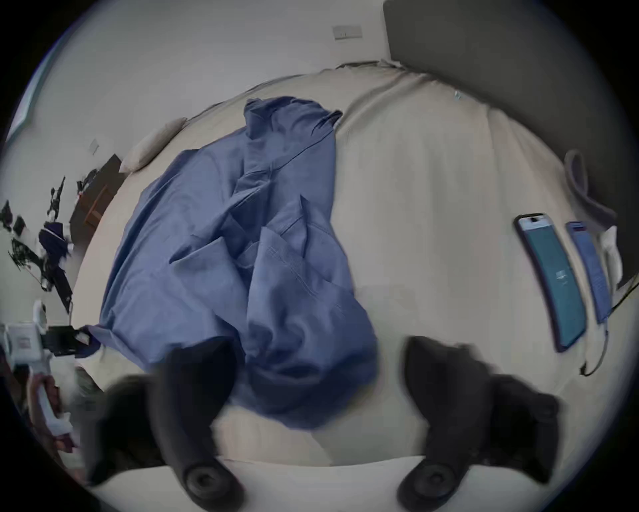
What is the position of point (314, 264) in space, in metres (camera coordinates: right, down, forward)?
(-0.004, 0.006, 0.158)

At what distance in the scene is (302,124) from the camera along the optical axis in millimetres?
282

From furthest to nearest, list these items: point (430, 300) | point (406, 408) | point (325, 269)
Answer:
point (325, 269)
point (430, 300)
point (406, 408)

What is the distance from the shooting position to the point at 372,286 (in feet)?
0.46

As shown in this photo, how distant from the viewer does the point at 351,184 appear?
198 millimetres

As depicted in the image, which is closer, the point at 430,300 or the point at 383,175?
the point at 430,300

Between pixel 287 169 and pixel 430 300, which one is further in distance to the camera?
pixel 287 169

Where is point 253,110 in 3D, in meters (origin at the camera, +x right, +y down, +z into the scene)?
(-0.145, -0.320, 0.318)

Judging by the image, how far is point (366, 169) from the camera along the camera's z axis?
0.20 metres

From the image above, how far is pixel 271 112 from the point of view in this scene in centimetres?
32.8

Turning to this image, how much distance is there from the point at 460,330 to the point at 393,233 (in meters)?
0.10

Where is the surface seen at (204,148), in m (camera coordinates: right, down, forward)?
(-0.308, -0.288, 0.393)

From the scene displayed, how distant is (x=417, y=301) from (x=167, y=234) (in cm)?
34.8

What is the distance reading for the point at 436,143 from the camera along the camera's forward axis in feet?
0.69

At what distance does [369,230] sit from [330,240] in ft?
0.12

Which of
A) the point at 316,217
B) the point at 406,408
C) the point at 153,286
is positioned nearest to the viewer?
the point at 406,408

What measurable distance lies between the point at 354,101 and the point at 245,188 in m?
0.33

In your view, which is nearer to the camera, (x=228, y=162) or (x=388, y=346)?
(x=388, y=346)

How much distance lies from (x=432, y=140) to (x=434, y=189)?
0.390 feet

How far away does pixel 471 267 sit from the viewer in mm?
127

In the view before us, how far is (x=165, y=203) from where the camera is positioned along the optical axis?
0.30 meters

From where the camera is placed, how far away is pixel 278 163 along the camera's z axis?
0.24m

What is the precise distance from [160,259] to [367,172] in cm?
31.5
